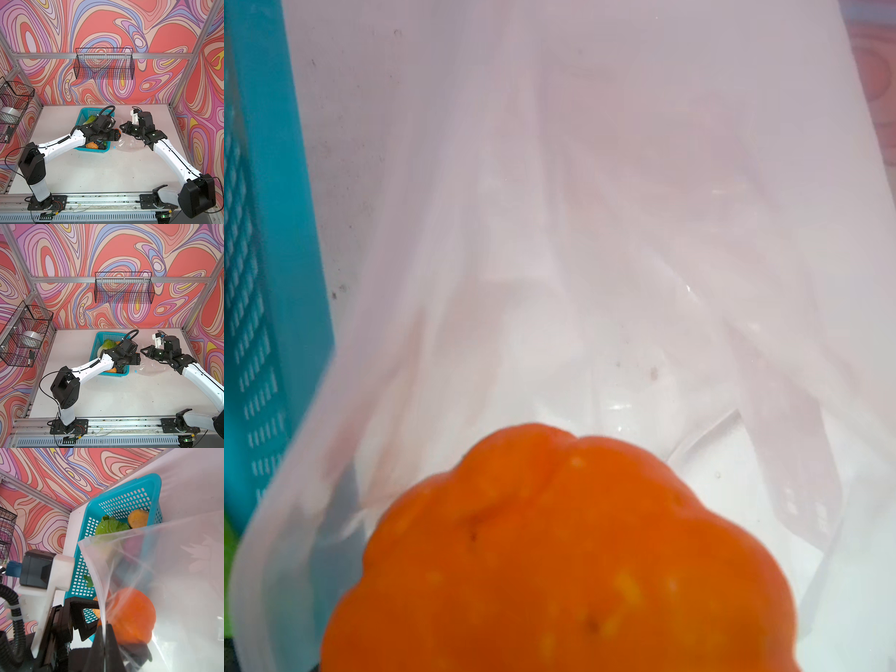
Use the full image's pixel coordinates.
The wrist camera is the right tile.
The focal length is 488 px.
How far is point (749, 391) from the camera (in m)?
0.341
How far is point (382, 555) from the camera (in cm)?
7.5
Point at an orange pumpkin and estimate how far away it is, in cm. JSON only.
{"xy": [559, 629], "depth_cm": 6.2}
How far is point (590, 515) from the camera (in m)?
0.070
